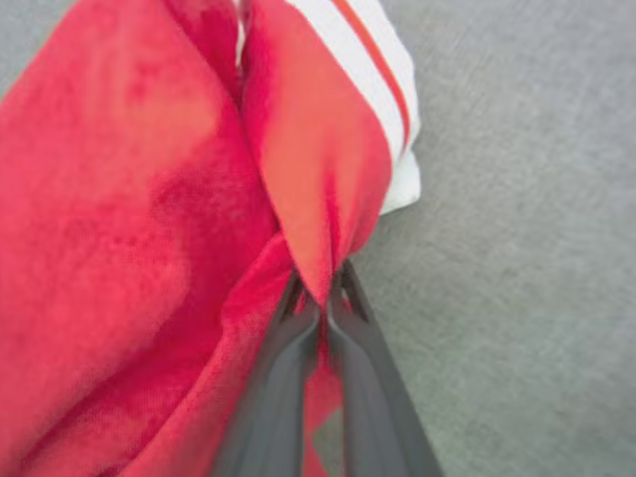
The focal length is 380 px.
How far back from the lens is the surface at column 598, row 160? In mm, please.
It's roughly 138 millimeters from the lens.

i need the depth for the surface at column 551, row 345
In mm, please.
126 millimeters from the camera.

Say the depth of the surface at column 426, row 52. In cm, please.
About 15.7 centimeters from the camera.

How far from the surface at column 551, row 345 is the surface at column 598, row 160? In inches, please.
It comes to 2.8 inches.

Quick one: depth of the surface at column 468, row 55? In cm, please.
Looks like 15.5 centimeters.

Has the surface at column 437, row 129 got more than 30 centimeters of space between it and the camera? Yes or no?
No.

